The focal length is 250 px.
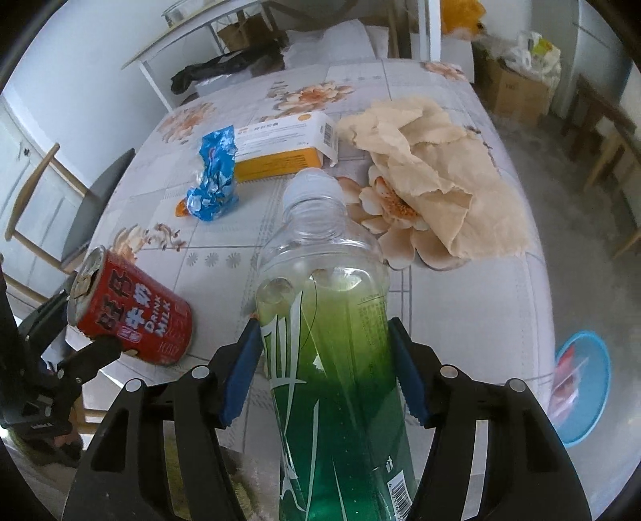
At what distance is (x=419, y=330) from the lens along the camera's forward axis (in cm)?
13.6

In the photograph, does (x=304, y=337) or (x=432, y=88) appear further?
(x=432, y=88)

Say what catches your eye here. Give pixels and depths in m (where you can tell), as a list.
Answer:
- green-labelled plastic bottle [329,341]: 0.092 m
- blue bin [581,385]

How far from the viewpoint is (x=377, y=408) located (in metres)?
0.085

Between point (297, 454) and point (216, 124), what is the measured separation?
1.380 ft

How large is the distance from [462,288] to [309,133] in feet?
0.589

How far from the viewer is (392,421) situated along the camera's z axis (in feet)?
0.276

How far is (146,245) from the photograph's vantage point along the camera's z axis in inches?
8.85

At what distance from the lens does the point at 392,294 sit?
14.9 cm

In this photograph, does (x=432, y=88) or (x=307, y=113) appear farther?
(x=432, y=88)

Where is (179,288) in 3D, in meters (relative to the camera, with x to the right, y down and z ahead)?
(-0.129, 0.021, 0.186)

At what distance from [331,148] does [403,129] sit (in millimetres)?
73

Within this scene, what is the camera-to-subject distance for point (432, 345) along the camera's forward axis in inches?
5.12

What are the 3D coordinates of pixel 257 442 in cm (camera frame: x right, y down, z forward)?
(-4.5, 11.4, 12.3)

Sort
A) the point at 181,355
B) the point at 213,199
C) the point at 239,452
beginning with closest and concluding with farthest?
the point at 239,452, the point at 181,355, the point at 213,199

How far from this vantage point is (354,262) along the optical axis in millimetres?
105

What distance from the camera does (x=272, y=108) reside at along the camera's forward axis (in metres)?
0.298

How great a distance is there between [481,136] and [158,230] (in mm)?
374
